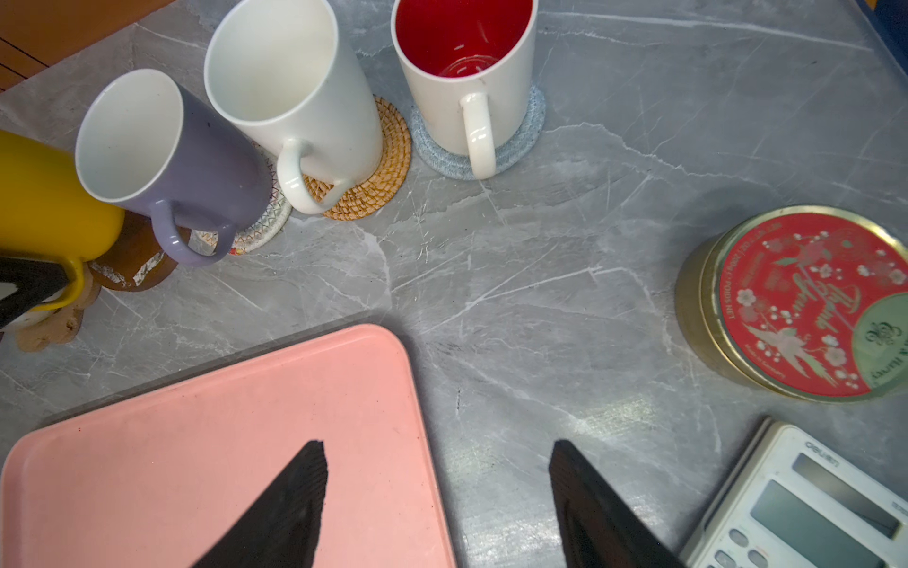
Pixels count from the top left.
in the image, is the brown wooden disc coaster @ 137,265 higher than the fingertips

Yes.

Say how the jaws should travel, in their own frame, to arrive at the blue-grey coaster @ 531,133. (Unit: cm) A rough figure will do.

Reaching the blue-grey coaster @ 531,133 means the fingers travel 7 centimeters to the right, 7 centimeters up and 20 centimeters forward.

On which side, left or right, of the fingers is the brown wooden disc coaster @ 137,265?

To bring the tool in line with the brown wooden disc coaster @ 137,265, nudge it left.

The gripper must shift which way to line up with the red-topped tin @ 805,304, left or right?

With respect to the fingers, the red-topped tin is located on the right.

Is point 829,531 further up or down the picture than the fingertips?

In the picture, point 829,531 appears further down.

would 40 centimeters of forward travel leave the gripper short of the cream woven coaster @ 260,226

no

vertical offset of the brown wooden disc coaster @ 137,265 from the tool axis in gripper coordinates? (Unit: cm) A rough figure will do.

The up/down move of the end effector in its own frame that lines it up with the brown wooden disc coaster @ 137,265 is 4 centimeters down.

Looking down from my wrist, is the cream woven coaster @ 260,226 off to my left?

yes

